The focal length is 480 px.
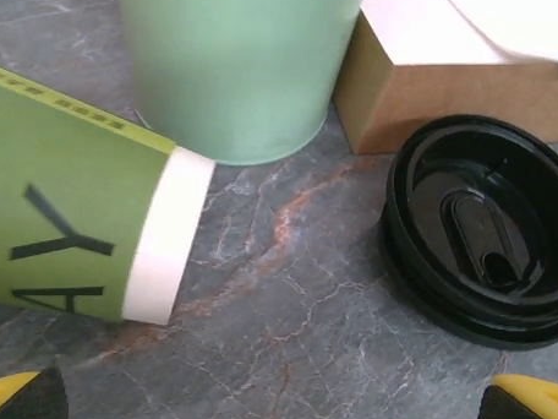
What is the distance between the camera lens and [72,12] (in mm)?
279

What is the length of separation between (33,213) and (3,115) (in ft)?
0.10

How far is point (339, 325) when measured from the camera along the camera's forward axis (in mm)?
196

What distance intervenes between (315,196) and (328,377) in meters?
0.09

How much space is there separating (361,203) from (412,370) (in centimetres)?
8.0

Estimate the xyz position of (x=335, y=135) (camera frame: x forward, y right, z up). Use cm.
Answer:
(25.6, 3.0, 3.9)

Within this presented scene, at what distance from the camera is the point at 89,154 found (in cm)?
13.7

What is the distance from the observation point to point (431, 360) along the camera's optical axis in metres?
0.19

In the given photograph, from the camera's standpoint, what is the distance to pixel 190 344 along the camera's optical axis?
181mm

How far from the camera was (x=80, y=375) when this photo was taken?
0.17m

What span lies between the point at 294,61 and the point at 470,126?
3.13 inches

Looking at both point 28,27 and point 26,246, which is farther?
point 28,27

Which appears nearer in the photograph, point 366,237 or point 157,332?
point 157,332

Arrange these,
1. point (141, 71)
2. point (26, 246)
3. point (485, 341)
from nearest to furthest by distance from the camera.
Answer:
point (26, 246) → point (485, 341) → point (141, 71)

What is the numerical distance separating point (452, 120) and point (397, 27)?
0.07 meters

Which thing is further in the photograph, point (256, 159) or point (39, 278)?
point (256, 159)

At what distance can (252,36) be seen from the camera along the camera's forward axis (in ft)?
0.58

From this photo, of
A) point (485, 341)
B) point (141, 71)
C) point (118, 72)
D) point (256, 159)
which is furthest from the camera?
point (118, 72)

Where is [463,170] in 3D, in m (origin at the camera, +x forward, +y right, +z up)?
(0.219, 0.083, 0.017)

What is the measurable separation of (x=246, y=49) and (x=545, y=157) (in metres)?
0.13

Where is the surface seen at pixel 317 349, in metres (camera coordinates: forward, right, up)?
(0.188, 0.015, -0.055)

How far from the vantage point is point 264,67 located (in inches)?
7.51

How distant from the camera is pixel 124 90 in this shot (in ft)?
0.82
